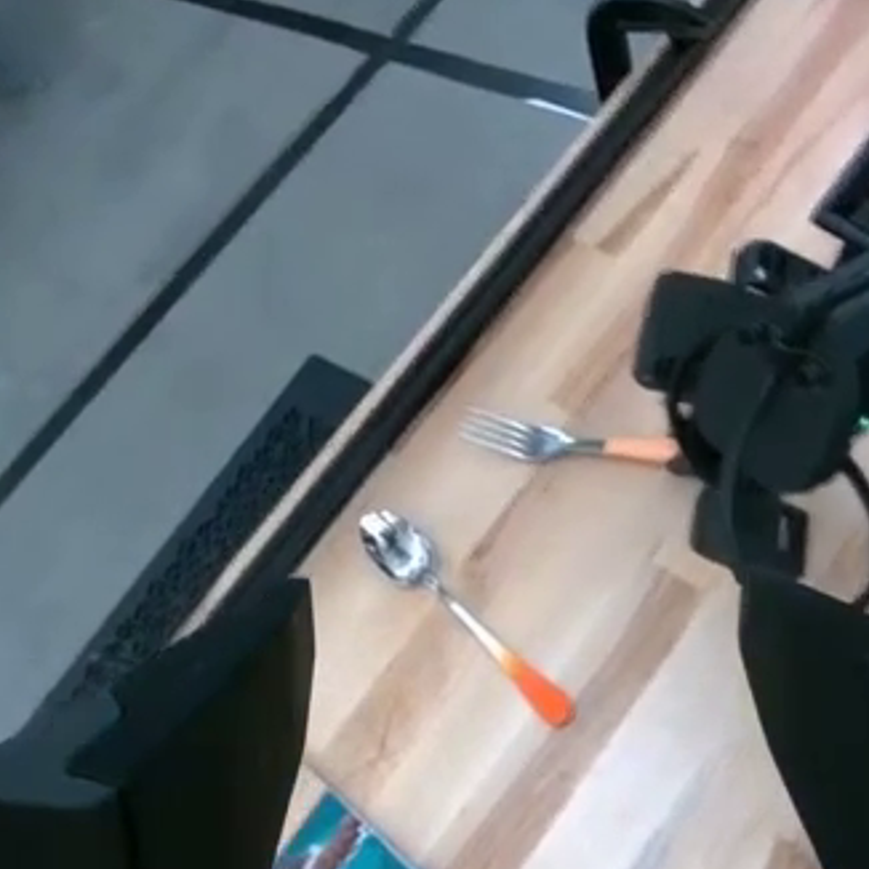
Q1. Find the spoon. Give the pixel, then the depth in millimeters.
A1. (x=451, y=611), 521 mm

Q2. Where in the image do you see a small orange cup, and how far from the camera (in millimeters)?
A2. I can't spot any small orange cup.

